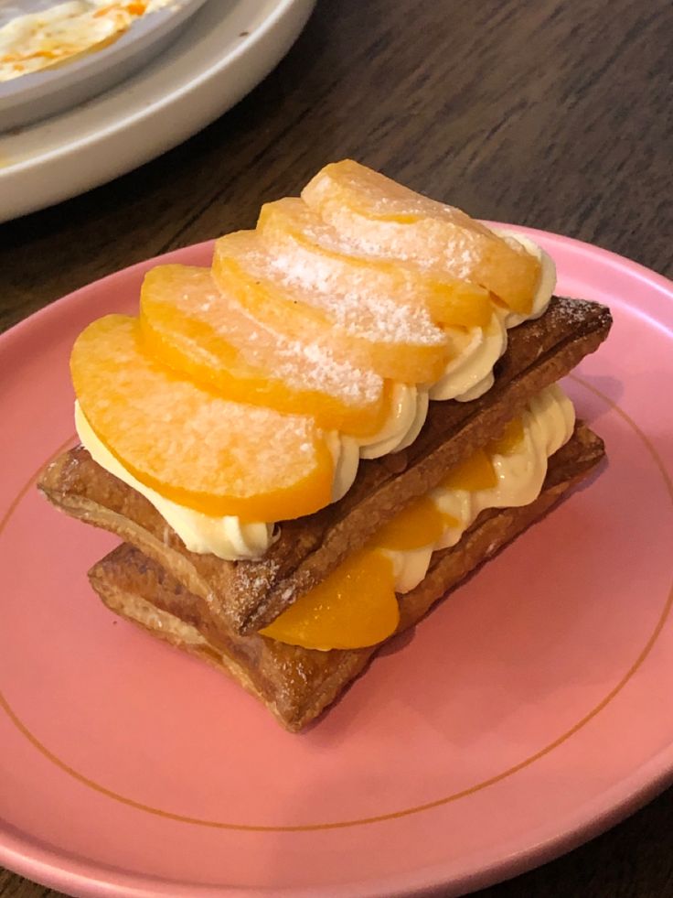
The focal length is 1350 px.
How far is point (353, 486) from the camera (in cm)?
28.8
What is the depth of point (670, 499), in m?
0.33
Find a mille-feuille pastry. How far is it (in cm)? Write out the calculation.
Location: (324, 431)
Endpoints: (109, 605), (543, 253)
Size in pixels = √((543 - 109)² + (605 - 253)²) = 559 px
True size ≈ 12.2 cm
Depth = focal length × true size / size in pixels = 1350 × 12.2 / 559 = 29.5 cm
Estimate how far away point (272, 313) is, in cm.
28.6
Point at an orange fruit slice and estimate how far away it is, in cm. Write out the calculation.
Location: (195, 434)
Endpoints: (70, 361), (323, 505)
Size in pixels = √((323 - 70)² + (505 - 361)²) = 291 px
True size ≈ 5.9 cm
Depth = focal length × true size / size in pixels = 1350 × 5.9 / 291 = 27.4 cm
